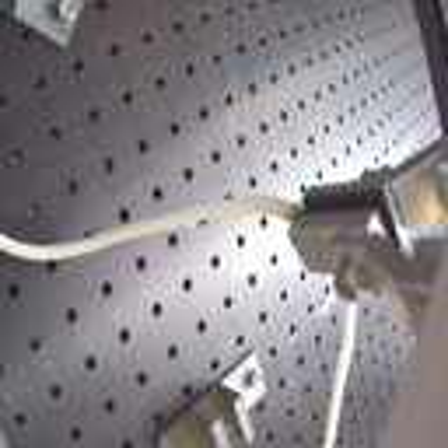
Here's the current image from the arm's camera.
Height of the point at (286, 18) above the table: 0mm.
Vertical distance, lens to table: 214mm.
